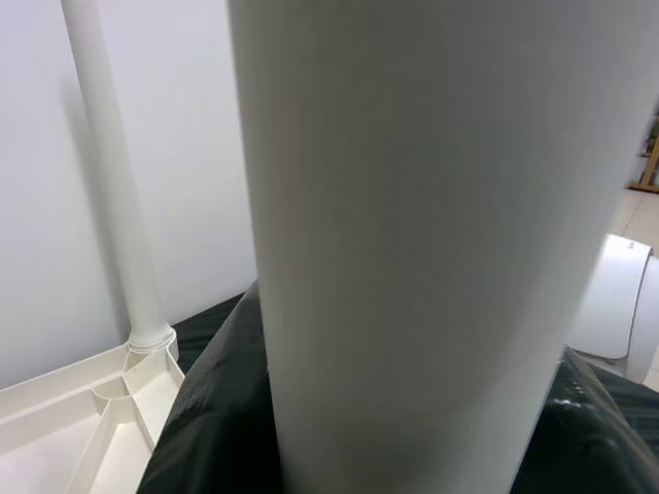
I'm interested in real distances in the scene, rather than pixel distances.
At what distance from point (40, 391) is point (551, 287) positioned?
0.53 m

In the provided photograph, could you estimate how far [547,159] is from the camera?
45 millimetres

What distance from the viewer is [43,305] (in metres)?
0.43

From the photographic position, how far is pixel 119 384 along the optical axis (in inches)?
19.22

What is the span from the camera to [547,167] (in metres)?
0.04

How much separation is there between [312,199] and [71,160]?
1.543 ft

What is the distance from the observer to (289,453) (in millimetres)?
62

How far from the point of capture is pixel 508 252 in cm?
4.9

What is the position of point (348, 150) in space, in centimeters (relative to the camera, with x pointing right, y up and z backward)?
(0.2, 1.1, -4.7)

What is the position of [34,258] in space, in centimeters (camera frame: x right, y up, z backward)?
(-29.8, -1.2, -41.7)

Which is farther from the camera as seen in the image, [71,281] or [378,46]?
[71,281]

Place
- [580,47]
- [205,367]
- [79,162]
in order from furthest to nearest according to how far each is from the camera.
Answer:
[79,162], [205,367], [580,47]

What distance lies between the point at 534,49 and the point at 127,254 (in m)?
0.50

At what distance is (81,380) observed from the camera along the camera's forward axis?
468mm

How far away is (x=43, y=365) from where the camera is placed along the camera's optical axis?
439mm

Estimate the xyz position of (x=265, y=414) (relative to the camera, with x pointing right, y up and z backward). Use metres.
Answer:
(-0.010, -0.025, -0.061)

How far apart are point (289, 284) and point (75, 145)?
18.30 inches

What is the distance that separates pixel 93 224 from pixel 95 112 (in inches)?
4.67

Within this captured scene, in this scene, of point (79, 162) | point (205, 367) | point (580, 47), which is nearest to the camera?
point (580, 47)

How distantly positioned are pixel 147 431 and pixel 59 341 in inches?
5.43

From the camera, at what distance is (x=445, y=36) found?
41mm

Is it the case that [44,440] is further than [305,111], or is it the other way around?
[44,440]
